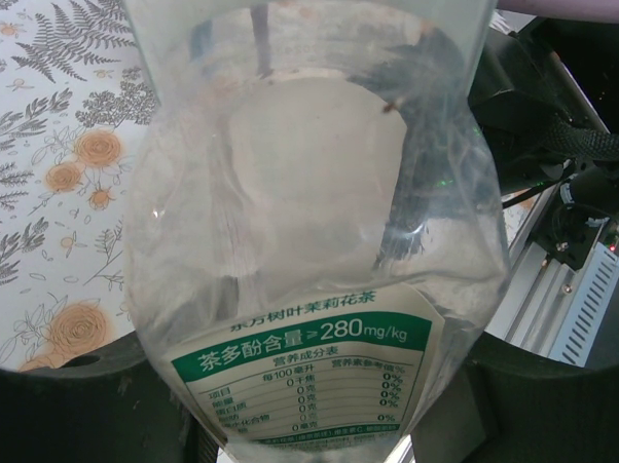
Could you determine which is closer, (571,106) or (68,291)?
(571,106)

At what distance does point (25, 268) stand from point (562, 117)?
1.243 feet

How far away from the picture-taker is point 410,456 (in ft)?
1.126

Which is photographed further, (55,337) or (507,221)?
(507,221)

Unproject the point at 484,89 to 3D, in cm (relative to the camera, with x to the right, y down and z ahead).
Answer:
(6.0, -4.9, 13.8)

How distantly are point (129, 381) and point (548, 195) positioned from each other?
57.1 centimetres

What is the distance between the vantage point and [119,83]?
418mm

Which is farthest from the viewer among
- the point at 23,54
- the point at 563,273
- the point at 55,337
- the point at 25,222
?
the point at 563,273

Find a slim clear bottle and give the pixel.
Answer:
(314, 244)

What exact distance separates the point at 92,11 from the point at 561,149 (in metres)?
0.492

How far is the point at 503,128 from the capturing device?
0.157 meters

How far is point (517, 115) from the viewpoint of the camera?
14.9 centimetres

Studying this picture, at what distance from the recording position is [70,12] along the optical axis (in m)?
0.438

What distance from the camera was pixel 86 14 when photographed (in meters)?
0.442

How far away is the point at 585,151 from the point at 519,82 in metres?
0.052

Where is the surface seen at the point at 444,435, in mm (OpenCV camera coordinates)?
(28, 42, 82)

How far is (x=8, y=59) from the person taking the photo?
1.302 ft

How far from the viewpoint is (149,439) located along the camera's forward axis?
7.1 centimetres
